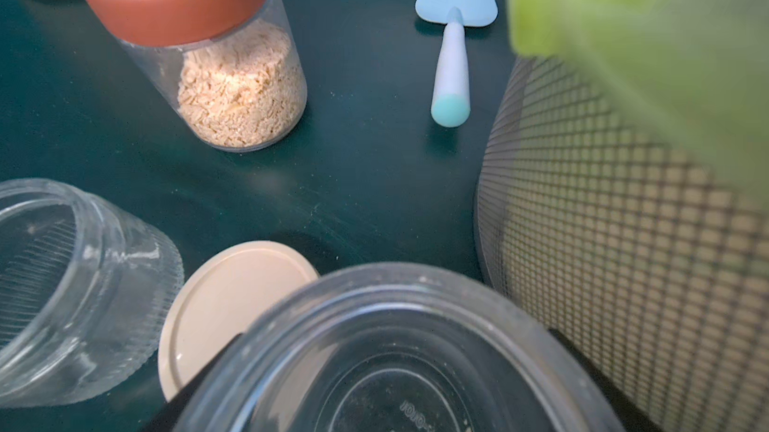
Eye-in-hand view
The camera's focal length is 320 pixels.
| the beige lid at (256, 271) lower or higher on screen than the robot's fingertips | higher |
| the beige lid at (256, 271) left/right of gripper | left |
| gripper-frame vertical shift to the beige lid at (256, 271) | down by 3.1 centimetres |
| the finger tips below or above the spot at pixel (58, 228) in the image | below |
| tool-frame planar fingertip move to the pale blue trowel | right by 6.4 centimetres / up by 9.0 centimetres |
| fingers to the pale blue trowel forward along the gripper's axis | 27.4 centimetres |
